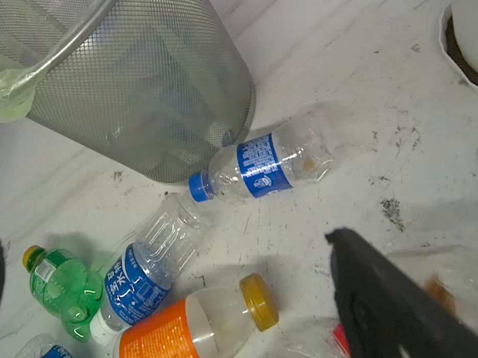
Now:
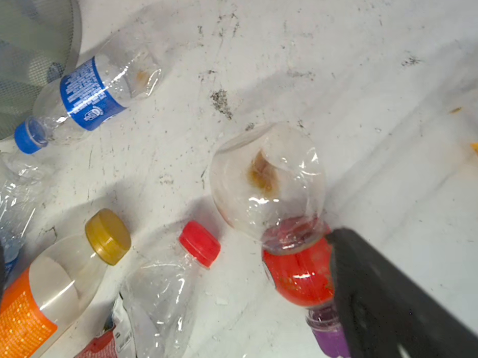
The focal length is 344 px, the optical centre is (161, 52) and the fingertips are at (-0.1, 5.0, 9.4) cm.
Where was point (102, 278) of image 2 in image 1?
[246, 341]
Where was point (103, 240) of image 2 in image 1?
[256, 301]
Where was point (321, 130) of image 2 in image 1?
out of view
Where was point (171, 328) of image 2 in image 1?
out of view
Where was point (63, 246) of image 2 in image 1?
[211, 295]
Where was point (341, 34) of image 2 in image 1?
out of view
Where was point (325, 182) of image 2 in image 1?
out of view
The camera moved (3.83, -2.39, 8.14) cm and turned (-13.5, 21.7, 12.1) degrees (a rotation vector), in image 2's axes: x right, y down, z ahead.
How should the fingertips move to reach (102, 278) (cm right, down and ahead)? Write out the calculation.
Match in image 1: (246, 341)
Lens distortion: small
With the camera's turn undone = (246, 341) rotated by (13.5, -21.7, -12.1) degrees = (152, 209)
Parallax in y = 209 - 278 = -69 px
Pixels from centre = 209 - 52 = 157 px
Depth = (focal length × move down - pixels from centre × move ahead) / parallax = (344 × (-2.39) - 157 × 8.14) / (-69) = (-822.16 - 1277.98) / (-69) = -2100.14 / (-69) = 30.4 cm
Right of the camera ≈ -5.2 cm
Down from the camera ≈ 18.7 cm
Offset = (right, down, depth) - fingertips = (-5.2, 18.7, 30.4) - (-0.1, 5.0, 9.4) = (-5.1, 13.7, 21.0) cm
Is that point where the fingertips would close? no
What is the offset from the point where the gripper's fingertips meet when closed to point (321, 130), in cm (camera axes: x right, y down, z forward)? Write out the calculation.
Match in image 1: out of view, so can't triangulate
Depth ≈ 28.6 cm
Right of the camera ≈ 13.2 cm
Down from the camera ≈ 6.1 cm
Offset = (right, down, depth) - fingertips = (13.2, 6.1, 28.6) - (-0.1, 5.0, 9.4) = (13.3, 1.1, 19.2) cm
Is that point where the fingertips would close? no
